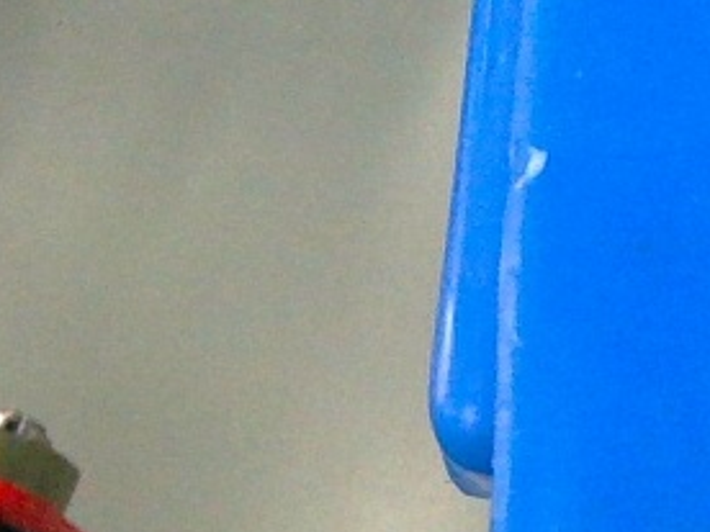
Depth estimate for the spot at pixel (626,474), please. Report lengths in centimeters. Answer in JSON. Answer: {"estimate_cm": 5.9}
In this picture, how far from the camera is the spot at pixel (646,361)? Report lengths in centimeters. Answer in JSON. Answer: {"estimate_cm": 6.0}
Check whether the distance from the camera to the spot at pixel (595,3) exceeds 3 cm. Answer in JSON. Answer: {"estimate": true}
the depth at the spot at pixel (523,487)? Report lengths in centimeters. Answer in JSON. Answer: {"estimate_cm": 6.0}
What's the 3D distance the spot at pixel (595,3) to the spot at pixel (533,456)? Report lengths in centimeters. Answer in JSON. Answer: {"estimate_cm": 2.9}
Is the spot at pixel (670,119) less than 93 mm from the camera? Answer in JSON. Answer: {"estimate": true}
